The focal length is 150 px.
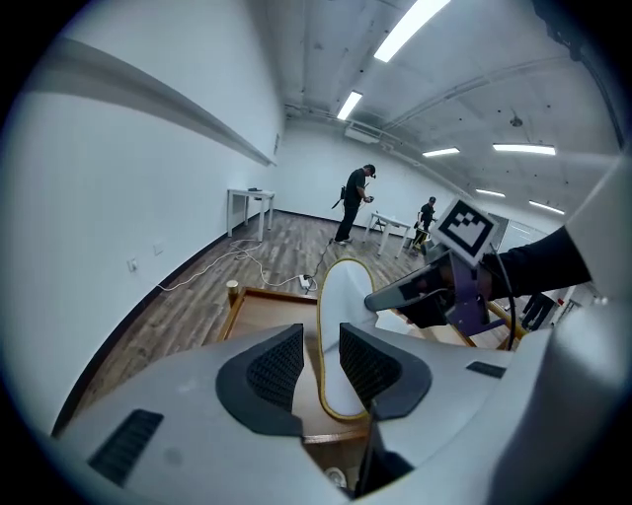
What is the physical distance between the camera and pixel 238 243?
2041mm

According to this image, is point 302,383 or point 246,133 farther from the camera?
point 246,133

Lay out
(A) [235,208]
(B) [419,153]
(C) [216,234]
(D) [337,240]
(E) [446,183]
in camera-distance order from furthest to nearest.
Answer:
(E) [446,183]
(B) [419,153]
(D) [337,240]
(A) [235,208]
(C) [216,234]

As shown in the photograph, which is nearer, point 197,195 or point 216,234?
point 197,195

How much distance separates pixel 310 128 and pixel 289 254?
160.99 inches

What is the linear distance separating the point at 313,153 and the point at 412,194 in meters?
3.68

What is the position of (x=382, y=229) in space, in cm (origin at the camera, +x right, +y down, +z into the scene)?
(217.2, -79.7, 493.0)

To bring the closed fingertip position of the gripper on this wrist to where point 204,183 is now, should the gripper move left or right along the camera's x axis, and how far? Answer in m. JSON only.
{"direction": "left", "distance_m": 1.248}

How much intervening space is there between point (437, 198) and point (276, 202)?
598.2cm

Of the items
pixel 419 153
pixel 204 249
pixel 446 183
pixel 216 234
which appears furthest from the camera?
pixel 446 183

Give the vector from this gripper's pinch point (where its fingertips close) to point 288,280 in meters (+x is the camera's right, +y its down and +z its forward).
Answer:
(-0.335, 0.247, 1.437)

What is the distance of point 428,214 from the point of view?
3463 mm

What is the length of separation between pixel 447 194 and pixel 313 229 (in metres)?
5.74

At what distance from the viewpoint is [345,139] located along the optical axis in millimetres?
3924

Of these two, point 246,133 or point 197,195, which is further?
point 246,133

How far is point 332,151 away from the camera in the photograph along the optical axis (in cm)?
403.7

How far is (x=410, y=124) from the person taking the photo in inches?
117.78

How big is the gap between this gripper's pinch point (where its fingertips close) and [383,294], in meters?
0.11

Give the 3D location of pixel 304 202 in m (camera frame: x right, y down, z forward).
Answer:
(-0.476, -1.560, 4.545)

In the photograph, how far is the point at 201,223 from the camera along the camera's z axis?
1.42m

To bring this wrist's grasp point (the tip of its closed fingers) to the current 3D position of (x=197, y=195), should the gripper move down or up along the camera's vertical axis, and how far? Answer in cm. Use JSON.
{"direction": "up", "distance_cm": 63.1}

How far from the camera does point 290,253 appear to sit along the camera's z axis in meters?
2.13

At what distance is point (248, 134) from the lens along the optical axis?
5.764 ft

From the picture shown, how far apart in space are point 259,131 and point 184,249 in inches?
89.96

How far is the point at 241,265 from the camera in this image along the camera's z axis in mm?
1573

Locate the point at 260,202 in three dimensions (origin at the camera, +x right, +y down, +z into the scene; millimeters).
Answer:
(-1570, -1311, 3687)

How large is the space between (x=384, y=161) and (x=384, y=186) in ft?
2.81
